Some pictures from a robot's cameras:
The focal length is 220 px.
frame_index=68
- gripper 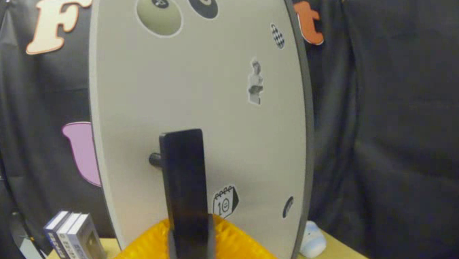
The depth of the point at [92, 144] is sixty-seven centimetres.
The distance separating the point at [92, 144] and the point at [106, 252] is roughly fifty centimetres.
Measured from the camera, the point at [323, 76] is one hundred centimetres away.
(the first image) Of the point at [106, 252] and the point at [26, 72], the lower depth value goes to the point at [26, 72].
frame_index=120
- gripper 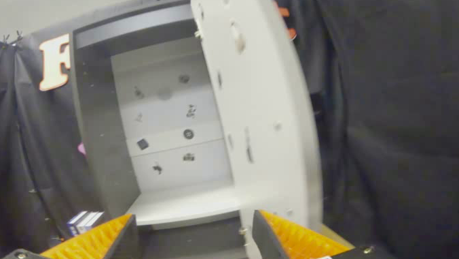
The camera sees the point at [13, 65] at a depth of seventy-one centimetres.
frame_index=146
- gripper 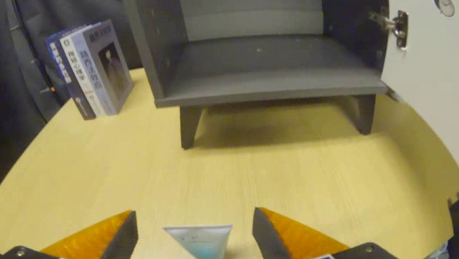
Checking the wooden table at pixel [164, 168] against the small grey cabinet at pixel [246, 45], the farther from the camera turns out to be the small grey cabinet.
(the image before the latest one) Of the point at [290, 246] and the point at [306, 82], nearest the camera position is the point at [290, 246].
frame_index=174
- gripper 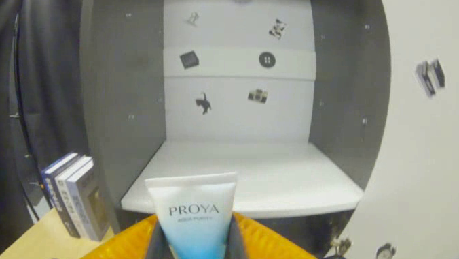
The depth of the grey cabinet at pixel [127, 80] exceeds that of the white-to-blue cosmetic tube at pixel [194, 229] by sixteen centimetres.
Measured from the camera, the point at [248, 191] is twenty-nine centimetres away.
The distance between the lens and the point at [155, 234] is eleven centimetres.
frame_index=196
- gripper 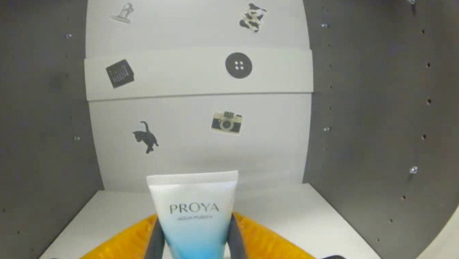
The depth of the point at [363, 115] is twenty-two centimetres.
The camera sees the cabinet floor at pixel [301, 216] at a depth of twenty-five centimetres.
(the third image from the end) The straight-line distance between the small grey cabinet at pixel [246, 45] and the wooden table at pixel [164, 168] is thirty-five centimetres.
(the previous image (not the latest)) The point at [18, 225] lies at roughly fifty-one centimetres from the camera.
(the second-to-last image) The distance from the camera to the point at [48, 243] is thirty-eight centimetres.
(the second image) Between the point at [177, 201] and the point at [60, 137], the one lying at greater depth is the point at [60, 137].
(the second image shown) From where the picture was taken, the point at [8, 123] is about sixty-eight centimetres away.
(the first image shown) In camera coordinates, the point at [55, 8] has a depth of fifty-five centimetres.
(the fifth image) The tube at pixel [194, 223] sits eleven centimetres from the camera.
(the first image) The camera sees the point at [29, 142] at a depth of fifty-seven centimetres.
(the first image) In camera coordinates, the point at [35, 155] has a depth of fifty-eight centimetres.
